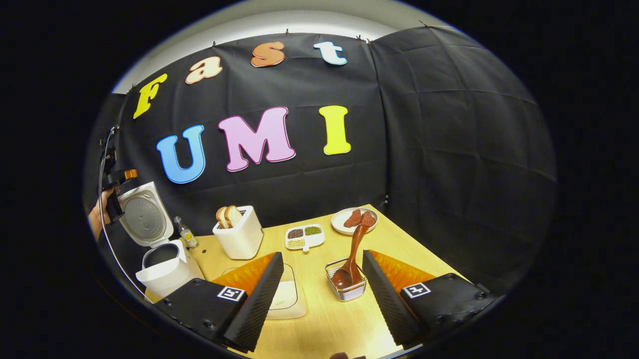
Prompt: The point at (192, 201): less than 1000 millimeters from camera?
Response: yes

Prompt: What distance separates the wooden spoon at (351, 255) from the camera? (Unit: mm)
Response: 327 millimeters

Prompt: I'd like the distance from the camera to the plate at (340, 223). (Unit: mm)
Response: 662 millimeters

Prompt: Which of these is closer to the viewer: the point at (432, 123) or the chopstick holder at (346, 288)?
Response: the chopstick holder at (346, 288)

Prompt: Pick the nearer of the point at (279, 116) and the point at (346, 242).
Response: the point at (346, 242)

Prompt: Quick one: depth of the point at (314, 217)? (Unit: mm)
Response: 904 millimeters

Prompt: Estimate the camera's range to the point at (455, 157). (Unit: mm)
Response: 587 millimeters

